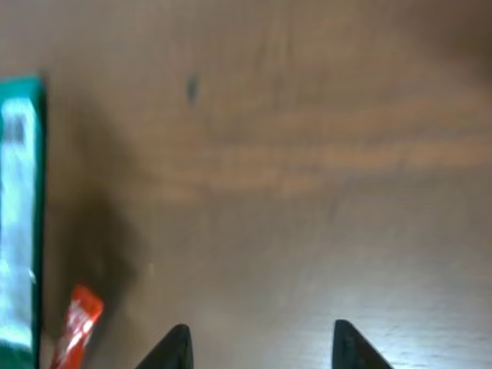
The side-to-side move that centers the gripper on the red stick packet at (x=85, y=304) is 0.14 m left.
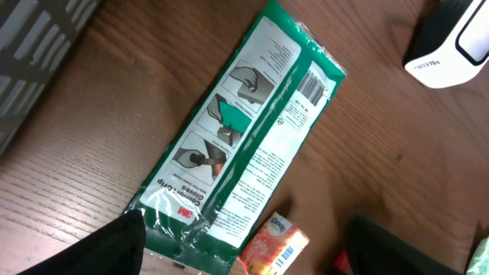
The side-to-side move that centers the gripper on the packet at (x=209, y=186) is 0.04 m left.
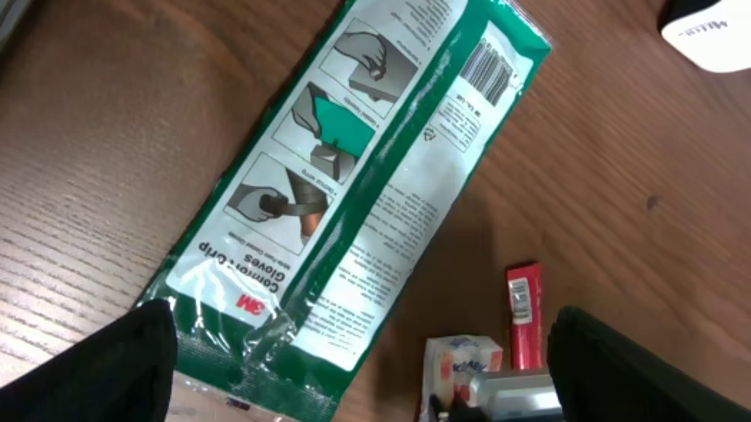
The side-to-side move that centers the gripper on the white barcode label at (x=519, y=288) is 0.11 m right.
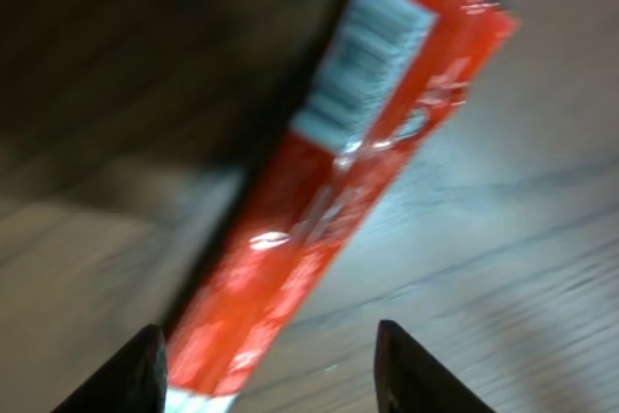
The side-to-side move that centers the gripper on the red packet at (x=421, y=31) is 0.03 m right.
